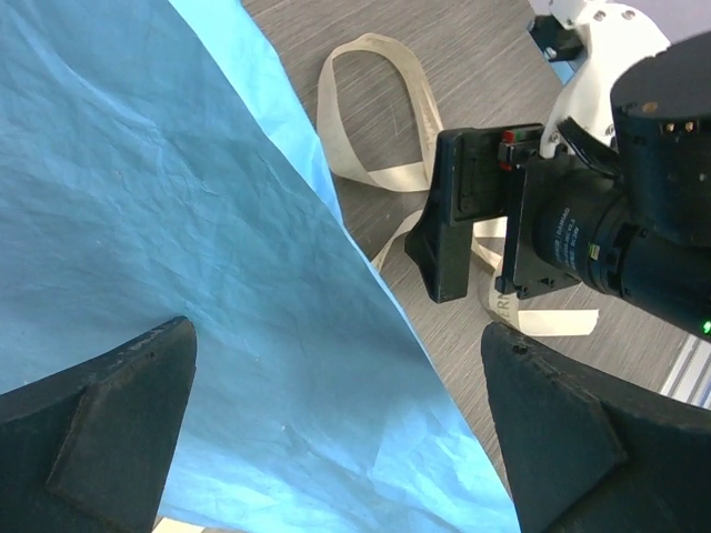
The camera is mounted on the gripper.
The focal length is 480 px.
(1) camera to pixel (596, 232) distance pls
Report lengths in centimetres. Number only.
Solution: 22.5
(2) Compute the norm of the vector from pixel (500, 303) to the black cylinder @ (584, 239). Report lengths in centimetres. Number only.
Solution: 18.6
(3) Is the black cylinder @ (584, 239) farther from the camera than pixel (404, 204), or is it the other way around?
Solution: pixel (404, 204)
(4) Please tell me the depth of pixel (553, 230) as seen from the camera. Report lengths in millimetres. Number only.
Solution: 247
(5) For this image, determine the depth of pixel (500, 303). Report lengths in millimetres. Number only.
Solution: 409
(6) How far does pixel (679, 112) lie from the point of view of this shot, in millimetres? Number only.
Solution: 144
